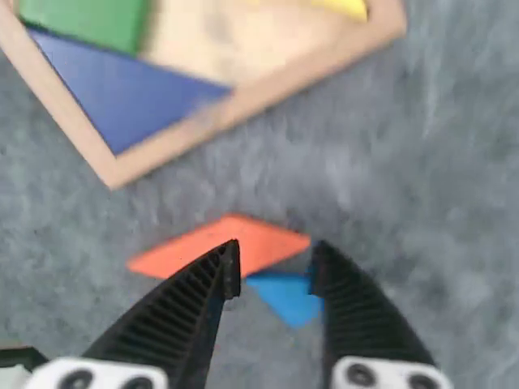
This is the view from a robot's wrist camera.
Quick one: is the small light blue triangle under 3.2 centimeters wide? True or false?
True.
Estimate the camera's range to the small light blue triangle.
16.8 centimeters.
